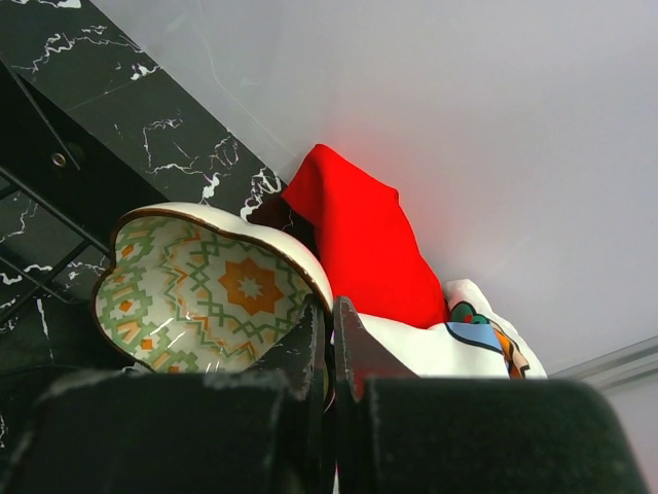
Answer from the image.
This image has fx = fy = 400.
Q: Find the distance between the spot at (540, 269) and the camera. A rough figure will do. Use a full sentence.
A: Relative to the camera, the spot at (540, 269) sits at a depth of 41 centimeters.
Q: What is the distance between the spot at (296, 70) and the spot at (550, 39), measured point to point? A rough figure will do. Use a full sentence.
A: As the crow flies, the spot at (296, 70) to the spot at (550, 39) is 19 centimeters.
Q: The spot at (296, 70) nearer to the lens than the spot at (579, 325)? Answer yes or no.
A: Yes.
